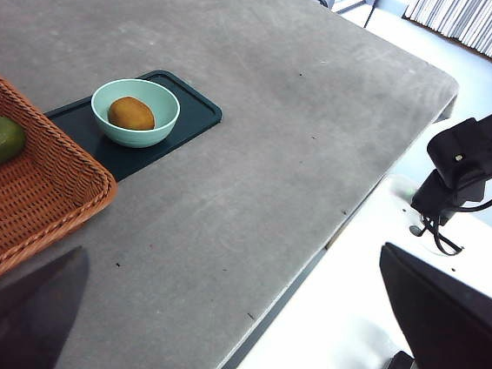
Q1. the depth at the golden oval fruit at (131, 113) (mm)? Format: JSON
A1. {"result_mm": 553}

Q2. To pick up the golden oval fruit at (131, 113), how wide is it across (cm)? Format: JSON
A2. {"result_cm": 6}

